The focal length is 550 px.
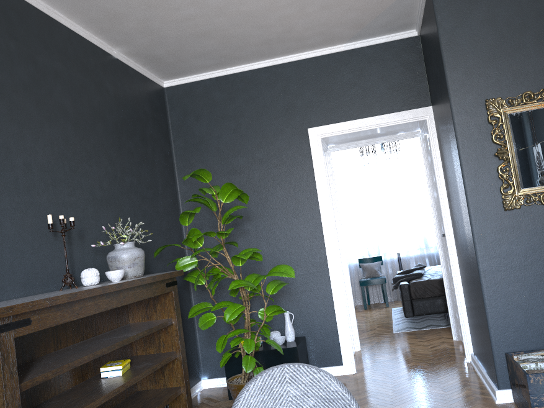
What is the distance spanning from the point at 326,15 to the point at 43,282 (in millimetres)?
2887

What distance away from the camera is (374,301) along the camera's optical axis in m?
9.42

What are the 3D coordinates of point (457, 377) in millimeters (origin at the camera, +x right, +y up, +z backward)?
(1482, -1382, -4382)

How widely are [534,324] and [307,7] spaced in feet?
9.14

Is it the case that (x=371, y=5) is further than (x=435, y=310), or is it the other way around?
(x=435, y=310)

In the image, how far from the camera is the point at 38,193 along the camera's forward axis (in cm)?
322

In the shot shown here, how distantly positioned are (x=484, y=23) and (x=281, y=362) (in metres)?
3.04

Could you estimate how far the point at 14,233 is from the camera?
116 inches

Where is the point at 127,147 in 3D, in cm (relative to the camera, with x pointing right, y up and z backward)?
(-117, 46, -446)

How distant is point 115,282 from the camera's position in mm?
3264

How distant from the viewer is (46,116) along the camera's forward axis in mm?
3418

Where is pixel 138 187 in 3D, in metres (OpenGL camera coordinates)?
(-1.10, 0.14, -4.55)

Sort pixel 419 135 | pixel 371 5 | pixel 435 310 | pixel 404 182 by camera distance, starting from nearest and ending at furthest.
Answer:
1. pixel 371 5
2. pixel 419 135
3. pixel 435 310
4. pixel 404 182

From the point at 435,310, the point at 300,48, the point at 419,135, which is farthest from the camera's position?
the point at 435,310

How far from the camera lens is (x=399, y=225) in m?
9.39

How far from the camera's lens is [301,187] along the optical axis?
516 cm

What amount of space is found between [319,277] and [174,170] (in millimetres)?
1757

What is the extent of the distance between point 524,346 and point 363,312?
498 cm

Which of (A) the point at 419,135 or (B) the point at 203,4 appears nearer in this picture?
(B) the point at 203,4

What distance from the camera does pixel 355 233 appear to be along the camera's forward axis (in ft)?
31.2

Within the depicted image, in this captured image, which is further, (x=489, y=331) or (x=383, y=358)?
(x=383, y=358)

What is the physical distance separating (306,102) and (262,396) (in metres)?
3.62

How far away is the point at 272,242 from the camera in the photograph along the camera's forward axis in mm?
5194
